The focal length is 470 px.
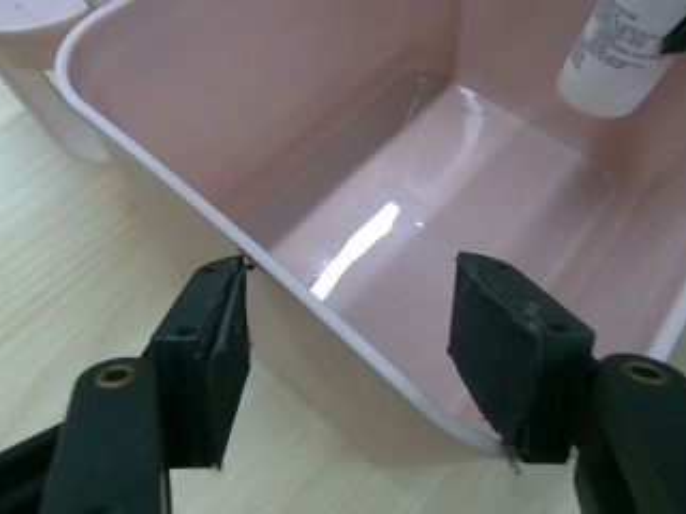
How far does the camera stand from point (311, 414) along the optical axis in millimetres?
202

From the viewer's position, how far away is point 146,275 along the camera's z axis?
229 mm

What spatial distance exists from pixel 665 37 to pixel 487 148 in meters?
0.12

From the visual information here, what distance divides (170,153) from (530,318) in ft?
0.51

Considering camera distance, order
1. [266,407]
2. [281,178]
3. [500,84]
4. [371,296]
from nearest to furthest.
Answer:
1. [266,407]
2. [371,296]
3. [281,178]
4. [500,84]

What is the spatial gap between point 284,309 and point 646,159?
24.4cm

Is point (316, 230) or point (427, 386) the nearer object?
point (427, 386)

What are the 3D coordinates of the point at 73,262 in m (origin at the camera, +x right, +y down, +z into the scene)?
(-0.137, 0.003, 0.229)

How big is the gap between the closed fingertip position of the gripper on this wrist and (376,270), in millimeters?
124

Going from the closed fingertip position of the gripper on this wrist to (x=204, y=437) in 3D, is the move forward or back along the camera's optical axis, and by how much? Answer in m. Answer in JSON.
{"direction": "back", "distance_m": 0.043}

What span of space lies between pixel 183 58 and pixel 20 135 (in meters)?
0.17

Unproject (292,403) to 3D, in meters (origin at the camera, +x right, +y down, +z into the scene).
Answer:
(-0.022, 0.065, 0.204)

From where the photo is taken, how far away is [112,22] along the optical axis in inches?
5.31

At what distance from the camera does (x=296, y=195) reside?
254mm

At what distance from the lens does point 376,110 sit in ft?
0.94

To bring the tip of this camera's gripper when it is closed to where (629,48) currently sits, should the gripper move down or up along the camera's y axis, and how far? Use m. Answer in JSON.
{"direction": "up", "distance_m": 0.080}

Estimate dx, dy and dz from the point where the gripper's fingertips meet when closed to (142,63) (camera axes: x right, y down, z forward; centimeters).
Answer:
(-7.0, -7.2, 3.7)

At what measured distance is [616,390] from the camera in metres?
0.07

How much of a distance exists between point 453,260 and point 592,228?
0.268 ft

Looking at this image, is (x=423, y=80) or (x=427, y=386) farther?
(x=423, y=80)

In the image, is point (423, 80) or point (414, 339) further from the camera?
point (423, 80)

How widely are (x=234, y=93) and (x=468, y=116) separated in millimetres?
157

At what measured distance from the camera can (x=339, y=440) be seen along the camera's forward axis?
0.651 feet

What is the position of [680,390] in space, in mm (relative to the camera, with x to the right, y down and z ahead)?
(45, 18, 65)

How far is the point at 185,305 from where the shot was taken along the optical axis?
78mm

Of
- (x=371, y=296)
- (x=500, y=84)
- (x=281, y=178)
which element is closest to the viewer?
(x=371, y=296)

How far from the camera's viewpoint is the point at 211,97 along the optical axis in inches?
7.23
